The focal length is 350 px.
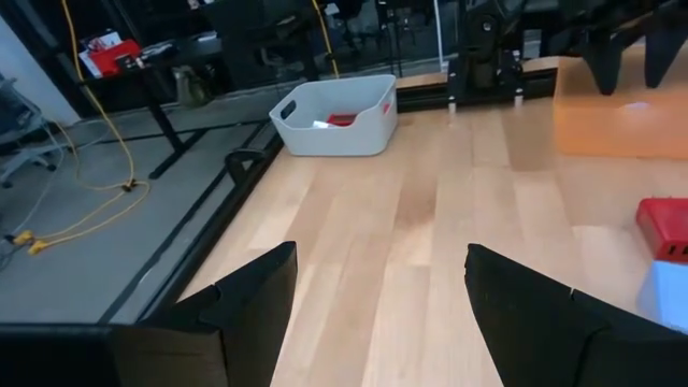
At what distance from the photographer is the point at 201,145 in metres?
2.974

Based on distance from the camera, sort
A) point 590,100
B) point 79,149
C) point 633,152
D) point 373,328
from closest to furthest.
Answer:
point 373,328
point 633,152
point 590,100
point 79,149

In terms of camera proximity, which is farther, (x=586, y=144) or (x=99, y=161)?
(x=99, y=161)

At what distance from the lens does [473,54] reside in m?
0.559

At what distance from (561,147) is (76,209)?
3159 mm

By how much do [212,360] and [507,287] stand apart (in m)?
0.065

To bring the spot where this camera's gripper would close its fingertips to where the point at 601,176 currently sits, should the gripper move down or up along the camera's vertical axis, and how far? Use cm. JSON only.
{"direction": "up", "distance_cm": 4.3}

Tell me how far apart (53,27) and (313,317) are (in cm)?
484.5

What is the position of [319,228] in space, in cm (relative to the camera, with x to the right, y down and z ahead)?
(-3.5, 4.0, 45.0)

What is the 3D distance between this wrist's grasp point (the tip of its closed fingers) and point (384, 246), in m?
0.295

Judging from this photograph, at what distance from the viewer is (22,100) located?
3.467 m

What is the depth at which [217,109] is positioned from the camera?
3616 mm

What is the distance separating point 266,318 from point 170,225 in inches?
90.85

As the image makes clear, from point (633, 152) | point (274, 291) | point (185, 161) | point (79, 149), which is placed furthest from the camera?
point (79, 149)

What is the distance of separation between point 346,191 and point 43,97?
15.718ft

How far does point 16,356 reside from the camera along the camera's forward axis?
36 mm

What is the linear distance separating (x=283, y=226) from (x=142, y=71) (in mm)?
2335

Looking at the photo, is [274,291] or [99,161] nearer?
[274,291]

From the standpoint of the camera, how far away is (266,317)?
7.8 cm

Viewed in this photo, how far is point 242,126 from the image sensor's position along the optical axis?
3083mm

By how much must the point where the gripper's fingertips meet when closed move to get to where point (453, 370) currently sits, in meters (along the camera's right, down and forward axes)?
(0.075, 0.120, 0.167)

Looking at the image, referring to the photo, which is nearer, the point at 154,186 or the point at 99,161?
the point at 154,186

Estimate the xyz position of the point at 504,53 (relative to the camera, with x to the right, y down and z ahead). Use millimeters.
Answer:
(292, -267, 639)

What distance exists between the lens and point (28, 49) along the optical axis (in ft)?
12.021

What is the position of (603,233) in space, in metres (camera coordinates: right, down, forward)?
(0.255, 0.036, 0.342)

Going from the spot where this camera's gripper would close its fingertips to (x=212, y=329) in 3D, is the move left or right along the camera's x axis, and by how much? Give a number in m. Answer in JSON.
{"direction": "left", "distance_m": 0.032}

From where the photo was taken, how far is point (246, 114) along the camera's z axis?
3293mm
